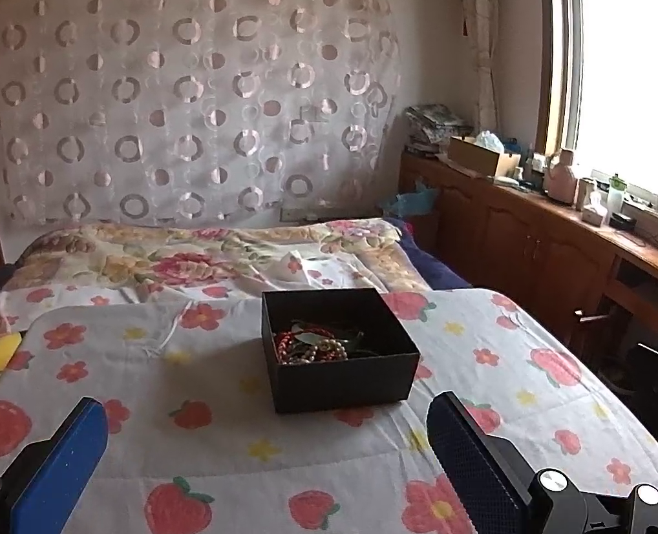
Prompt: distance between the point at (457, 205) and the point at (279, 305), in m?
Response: 1.74

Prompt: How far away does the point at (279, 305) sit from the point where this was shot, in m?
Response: 0.42

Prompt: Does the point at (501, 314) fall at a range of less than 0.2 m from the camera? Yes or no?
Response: no

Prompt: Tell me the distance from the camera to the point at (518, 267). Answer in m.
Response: 1.60

